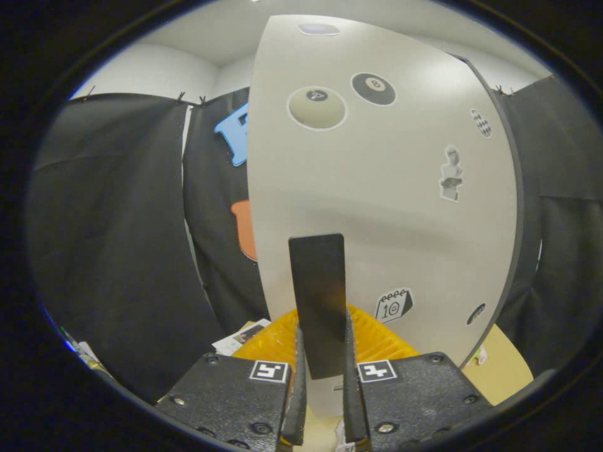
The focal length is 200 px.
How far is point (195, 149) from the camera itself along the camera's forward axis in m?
0.890

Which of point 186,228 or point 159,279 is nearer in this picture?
point 159,279

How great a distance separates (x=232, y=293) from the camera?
0.898 meters

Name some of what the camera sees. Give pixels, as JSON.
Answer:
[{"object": "pale shoe cabinet door", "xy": [391, 207]}, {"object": "dark flat handle", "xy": [318, 301]}]

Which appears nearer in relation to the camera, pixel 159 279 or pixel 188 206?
pixel 159 279

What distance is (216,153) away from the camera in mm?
876

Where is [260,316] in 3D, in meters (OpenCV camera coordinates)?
(-0.207, 0.492, 0.867)

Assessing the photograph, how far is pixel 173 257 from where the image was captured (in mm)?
794

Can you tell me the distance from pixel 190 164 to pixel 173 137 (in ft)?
0.670

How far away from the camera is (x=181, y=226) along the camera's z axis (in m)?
0.847

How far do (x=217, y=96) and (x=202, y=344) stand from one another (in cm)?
158.0

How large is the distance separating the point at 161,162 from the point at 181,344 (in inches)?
40.44

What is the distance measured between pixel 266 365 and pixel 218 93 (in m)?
1.360

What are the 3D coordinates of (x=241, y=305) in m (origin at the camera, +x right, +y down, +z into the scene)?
(-0.303, 0.442, 0.892)

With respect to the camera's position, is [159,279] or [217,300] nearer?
[159,279]

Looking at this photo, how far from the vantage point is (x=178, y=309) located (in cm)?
76.1

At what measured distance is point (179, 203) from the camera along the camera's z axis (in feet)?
2.753

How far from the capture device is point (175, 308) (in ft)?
2.464
